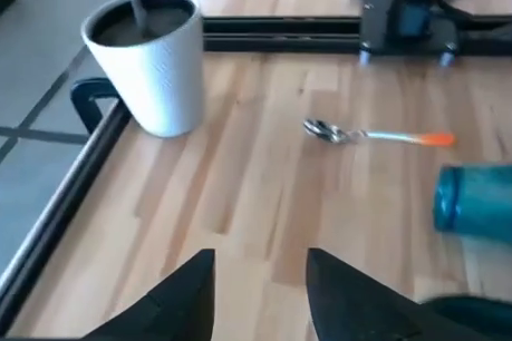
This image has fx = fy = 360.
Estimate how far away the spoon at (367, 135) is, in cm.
40.9
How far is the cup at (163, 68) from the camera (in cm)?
40.3
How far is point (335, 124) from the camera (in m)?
0.455
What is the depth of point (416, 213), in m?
0.365
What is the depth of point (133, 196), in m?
0.430
